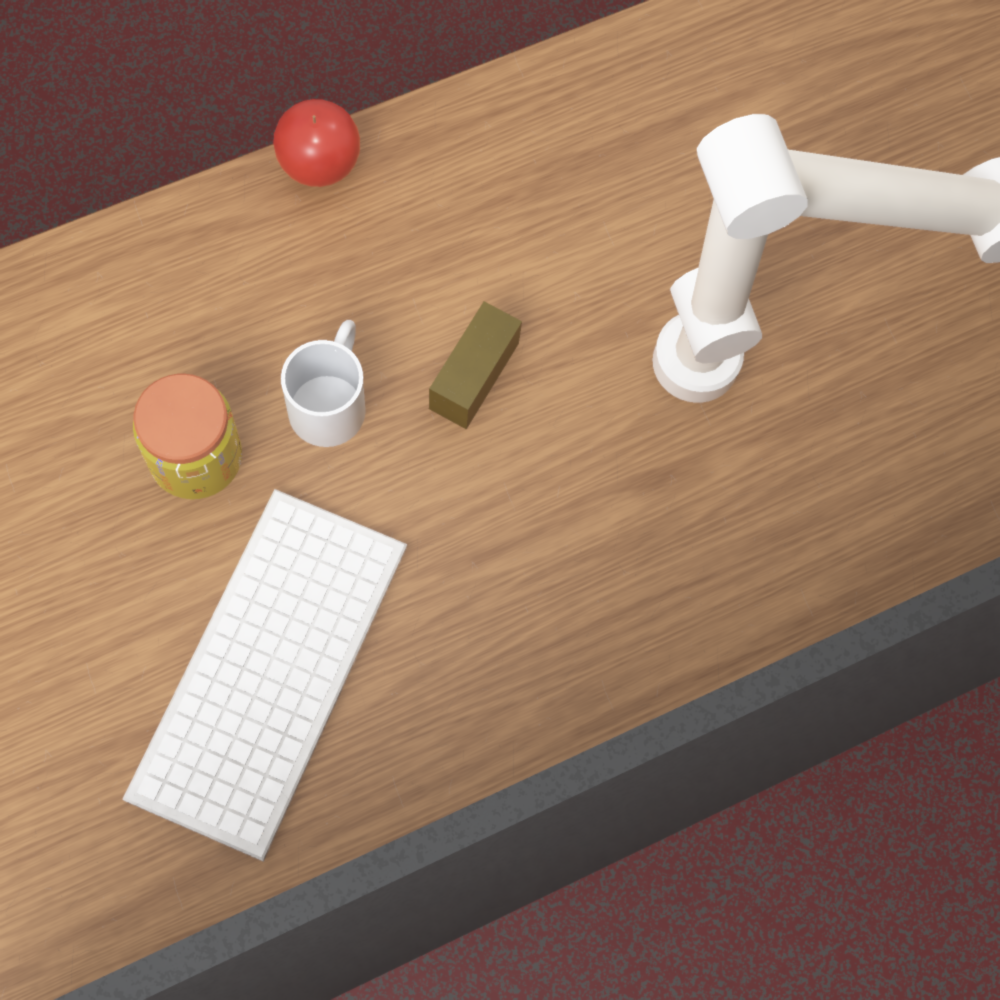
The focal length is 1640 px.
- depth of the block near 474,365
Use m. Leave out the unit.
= 1.48
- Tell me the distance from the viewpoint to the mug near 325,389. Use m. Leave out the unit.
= 1.52
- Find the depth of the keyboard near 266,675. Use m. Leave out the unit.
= 1.42
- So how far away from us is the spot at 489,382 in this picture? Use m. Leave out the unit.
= 1.50
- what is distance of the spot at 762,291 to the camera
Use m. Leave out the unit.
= 1.57
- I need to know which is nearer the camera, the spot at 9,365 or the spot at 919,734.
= spot at 9,365
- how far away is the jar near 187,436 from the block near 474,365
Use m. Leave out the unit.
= 0.27
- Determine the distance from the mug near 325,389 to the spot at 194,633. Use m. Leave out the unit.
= 0.25
